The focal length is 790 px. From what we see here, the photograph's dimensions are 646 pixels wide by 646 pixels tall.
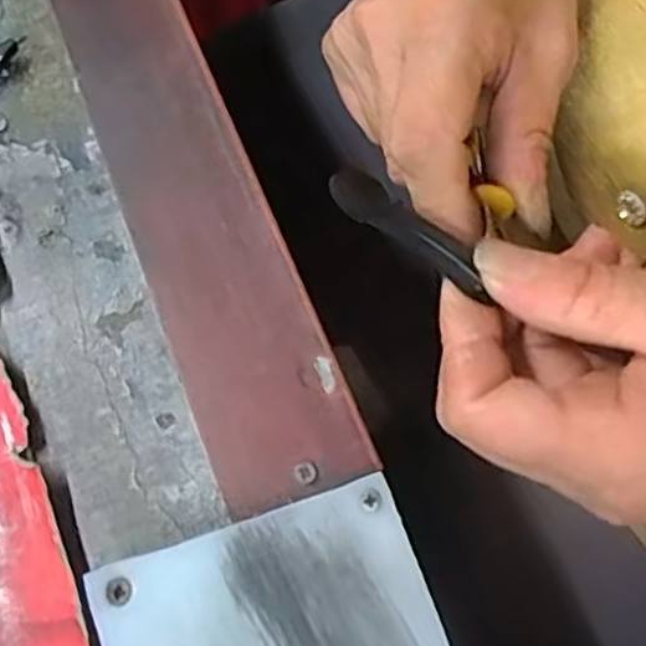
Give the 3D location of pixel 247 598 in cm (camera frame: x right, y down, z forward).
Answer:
(-2.3, 8.0, 24.5)

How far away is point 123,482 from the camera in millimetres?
258

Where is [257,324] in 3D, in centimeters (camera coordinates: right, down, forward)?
(-2.3, 0.0, 27.0)

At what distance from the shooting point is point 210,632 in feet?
0.792

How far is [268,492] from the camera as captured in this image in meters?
0.258

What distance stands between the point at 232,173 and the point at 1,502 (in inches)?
5.29

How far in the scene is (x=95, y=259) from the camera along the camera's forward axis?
0.901ft

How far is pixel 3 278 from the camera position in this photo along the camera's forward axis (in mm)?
269

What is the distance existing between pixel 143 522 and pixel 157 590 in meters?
0.021

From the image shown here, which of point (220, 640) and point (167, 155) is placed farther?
point (167, 155)

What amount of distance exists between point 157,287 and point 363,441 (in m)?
0.087

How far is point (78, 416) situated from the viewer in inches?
10.31

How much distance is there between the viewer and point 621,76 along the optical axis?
0.864ft

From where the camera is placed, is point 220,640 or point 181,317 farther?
point 181,317

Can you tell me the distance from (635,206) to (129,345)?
0.577 feet

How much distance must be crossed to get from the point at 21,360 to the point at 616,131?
0.215 metres

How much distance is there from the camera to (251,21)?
0.435m

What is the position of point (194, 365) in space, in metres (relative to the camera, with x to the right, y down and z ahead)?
(-0.044, 0.014, 0.266)

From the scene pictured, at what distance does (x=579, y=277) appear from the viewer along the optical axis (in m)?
0.215

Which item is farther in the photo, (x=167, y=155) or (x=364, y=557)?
(x=167, y=155)

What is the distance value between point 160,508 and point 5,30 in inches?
7.59
